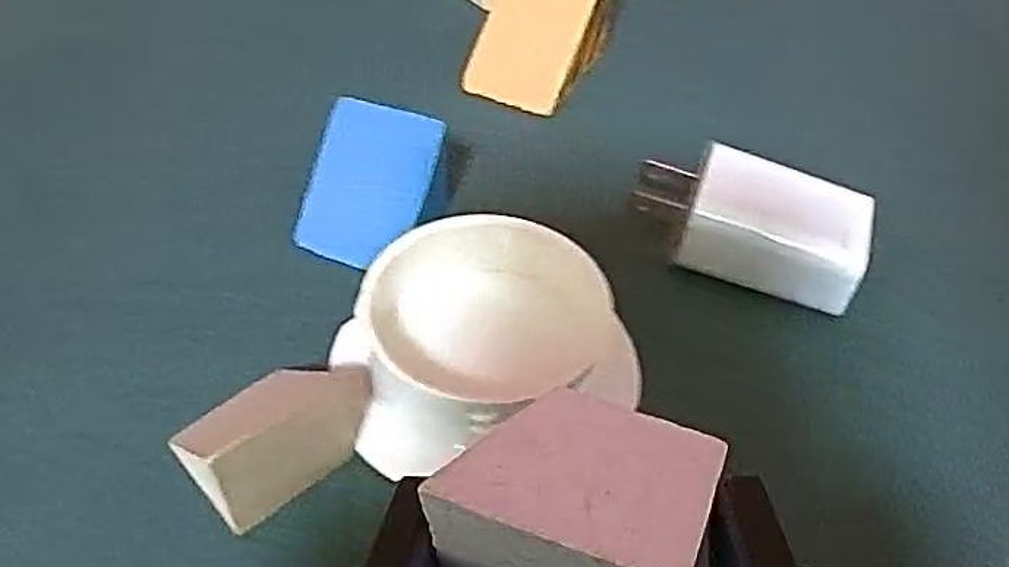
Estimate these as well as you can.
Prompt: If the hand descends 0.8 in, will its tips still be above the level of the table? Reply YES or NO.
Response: YES

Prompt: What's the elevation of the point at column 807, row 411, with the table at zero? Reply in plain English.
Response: Its height is 0.0 in.

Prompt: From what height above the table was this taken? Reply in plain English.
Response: It's 6.1 in up.

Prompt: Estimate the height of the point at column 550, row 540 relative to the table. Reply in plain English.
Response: Its height is 2.6 in.

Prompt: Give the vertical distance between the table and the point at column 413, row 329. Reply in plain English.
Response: It's 0.8 in up.

